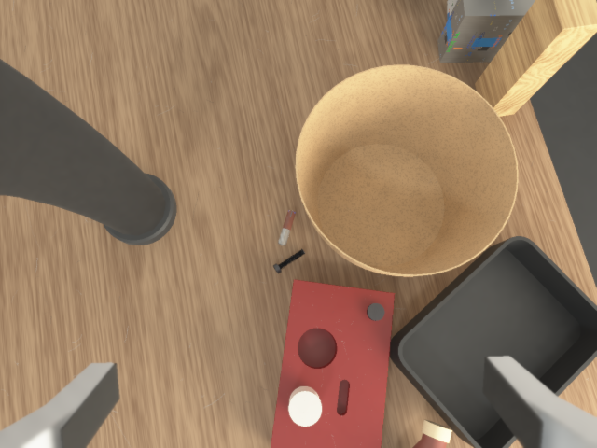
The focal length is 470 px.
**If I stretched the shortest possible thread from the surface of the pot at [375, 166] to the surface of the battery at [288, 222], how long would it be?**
about 26mm

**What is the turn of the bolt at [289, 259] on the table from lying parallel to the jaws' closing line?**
about 33 deg

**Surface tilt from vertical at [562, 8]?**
about 89 deg

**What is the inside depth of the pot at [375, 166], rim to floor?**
about 141mm

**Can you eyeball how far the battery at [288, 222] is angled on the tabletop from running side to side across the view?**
about 73 deg

